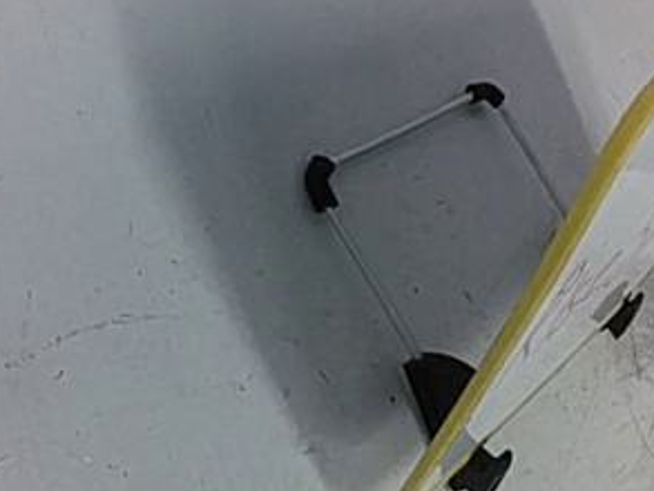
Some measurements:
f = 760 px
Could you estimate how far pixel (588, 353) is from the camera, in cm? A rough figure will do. 43
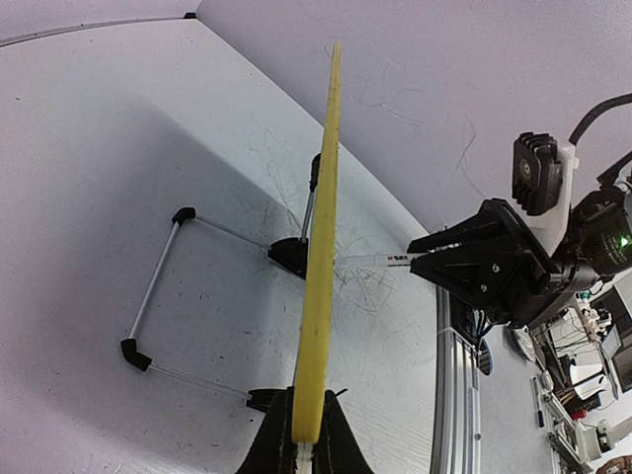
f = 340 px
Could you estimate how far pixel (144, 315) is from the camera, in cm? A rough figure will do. 22
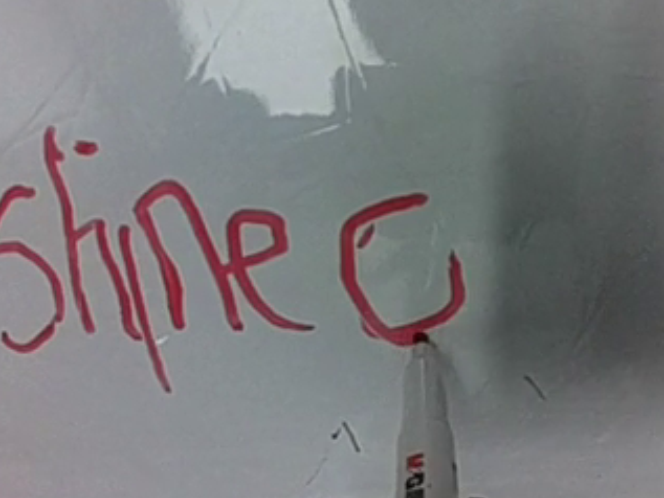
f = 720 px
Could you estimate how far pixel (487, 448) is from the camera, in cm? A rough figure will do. 16
